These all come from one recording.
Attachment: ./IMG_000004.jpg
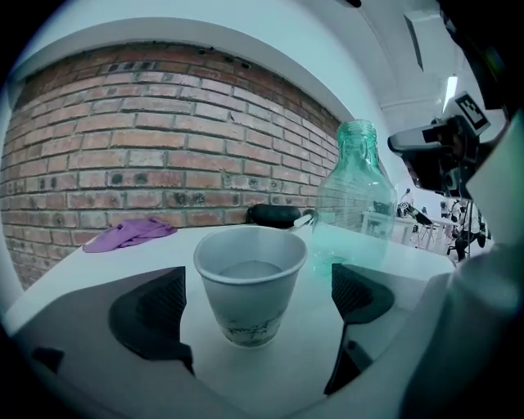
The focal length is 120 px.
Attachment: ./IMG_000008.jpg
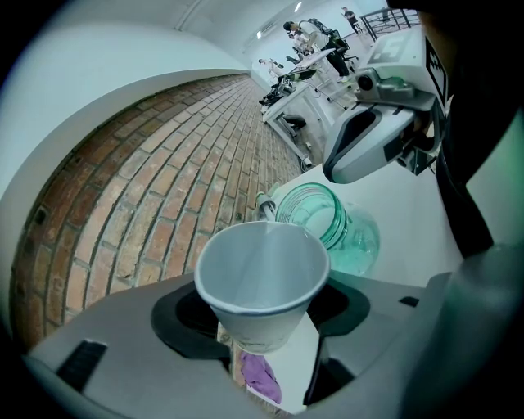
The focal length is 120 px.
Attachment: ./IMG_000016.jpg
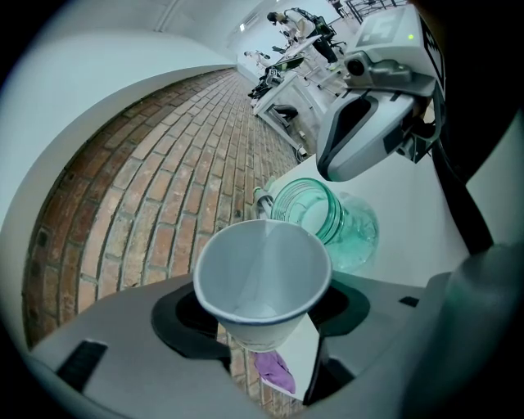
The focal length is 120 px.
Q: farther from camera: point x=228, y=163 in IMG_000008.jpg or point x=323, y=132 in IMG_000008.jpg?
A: Of point x=228, y=163 in IMG_000008.jpg and point x=323, y=132 in IMG_000008.jpg, the one sitting further away is point x=323, y=132 in IMG_000008.jpg.
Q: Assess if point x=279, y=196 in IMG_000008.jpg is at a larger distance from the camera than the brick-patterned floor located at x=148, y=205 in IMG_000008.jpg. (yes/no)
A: Yes.
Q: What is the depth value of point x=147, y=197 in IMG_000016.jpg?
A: The z-distance from the camera to point x=147, y=197 in IMG_000016.jpg is 28.6 centimetres.
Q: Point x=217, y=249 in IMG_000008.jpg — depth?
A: The z-distance from the camera to point x=217, y=249 in IMG_000008.jpg is 9.4 centimetres.
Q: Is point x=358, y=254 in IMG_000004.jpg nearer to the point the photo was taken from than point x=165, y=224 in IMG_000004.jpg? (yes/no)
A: Yes.
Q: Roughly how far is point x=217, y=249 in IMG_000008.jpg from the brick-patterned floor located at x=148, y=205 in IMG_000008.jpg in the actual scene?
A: The distance from point x=217, y=249 in IMG_000008.jpg to the brick-patterned floor located at x=148, y=205 in IMG_000008.jpg is 33.4 centimetres.
